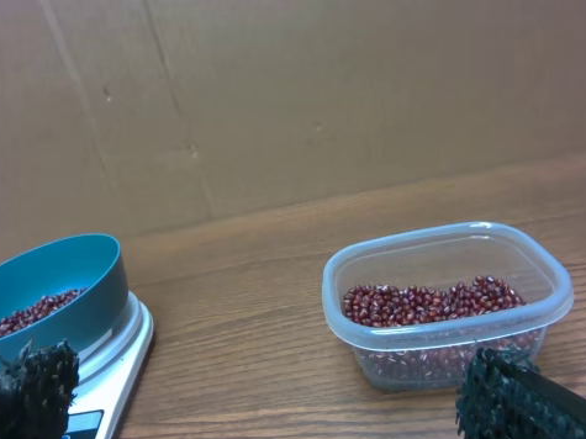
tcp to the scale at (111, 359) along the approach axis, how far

196mm

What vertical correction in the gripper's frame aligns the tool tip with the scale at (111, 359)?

down 187mm

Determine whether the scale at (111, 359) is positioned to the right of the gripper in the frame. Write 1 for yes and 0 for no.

0

